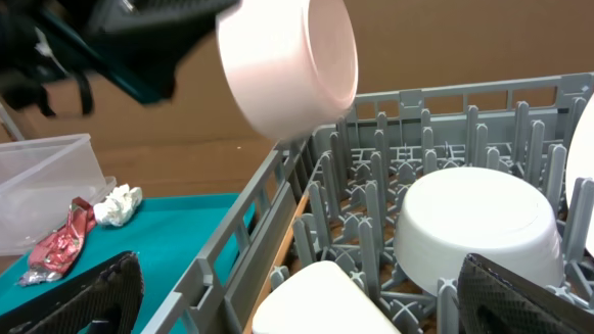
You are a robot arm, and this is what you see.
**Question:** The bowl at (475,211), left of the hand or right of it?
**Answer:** Right.

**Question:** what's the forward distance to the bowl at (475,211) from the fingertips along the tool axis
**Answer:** Roughly 0.117 m.

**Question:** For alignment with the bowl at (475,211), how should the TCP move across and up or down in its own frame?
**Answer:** 0.121 m to the right / 0.062 m down.

